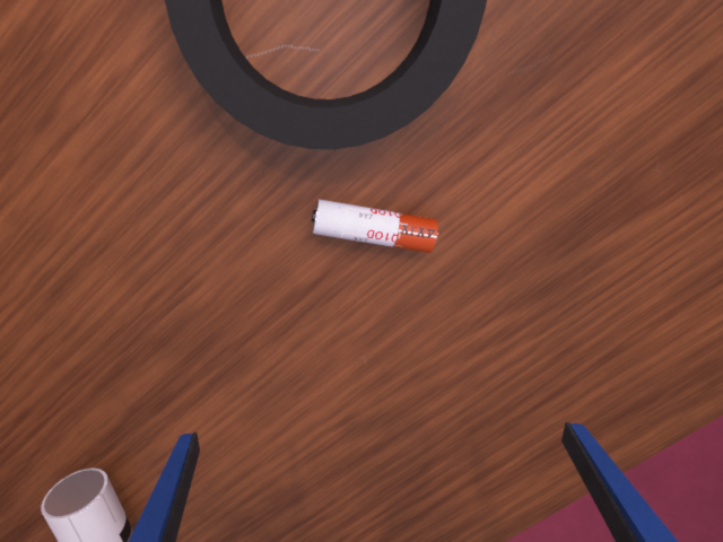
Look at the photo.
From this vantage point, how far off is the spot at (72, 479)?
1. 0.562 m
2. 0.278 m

2

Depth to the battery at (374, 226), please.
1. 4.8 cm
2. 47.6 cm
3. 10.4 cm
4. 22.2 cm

4

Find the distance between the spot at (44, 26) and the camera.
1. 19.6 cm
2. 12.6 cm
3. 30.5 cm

1

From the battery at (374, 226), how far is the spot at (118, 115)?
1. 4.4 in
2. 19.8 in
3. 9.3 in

1

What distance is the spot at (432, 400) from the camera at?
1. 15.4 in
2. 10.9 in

2

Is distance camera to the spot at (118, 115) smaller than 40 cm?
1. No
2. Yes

2

